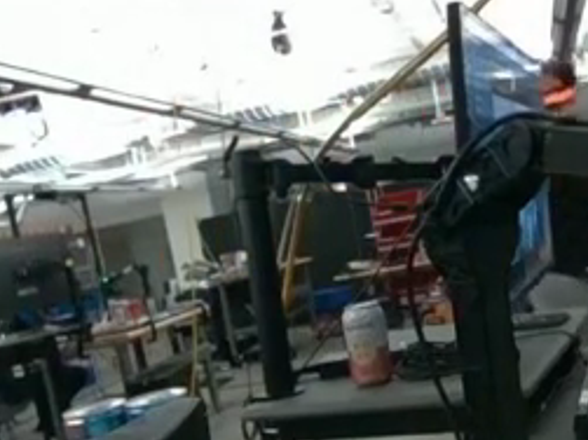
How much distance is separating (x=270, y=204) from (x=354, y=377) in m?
0.307

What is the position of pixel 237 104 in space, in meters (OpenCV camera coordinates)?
(-0.346, -0.743, 5.154)

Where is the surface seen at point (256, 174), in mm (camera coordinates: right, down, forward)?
(-53, -68, 1201)

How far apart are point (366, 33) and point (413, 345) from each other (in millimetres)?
3901

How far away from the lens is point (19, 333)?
393.2 centimetres

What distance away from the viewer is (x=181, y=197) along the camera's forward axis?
5380mm

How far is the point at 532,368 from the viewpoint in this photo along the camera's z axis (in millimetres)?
1046

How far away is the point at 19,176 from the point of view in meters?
5.238

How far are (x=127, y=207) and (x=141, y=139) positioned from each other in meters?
0.464

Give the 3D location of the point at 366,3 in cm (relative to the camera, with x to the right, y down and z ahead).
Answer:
(46.0, -131.5, 478.2)

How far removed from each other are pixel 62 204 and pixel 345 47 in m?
2.105

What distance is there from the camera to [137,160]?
17.311 feet

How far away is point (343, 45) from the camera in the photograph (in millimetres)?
4892

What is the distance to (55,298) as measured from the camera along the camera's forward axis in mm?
4127

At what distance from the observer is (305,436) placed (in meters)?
1.101

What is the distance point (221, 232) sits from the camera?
5.190 meters

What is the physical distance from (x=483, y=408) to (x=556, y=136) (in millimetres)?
232
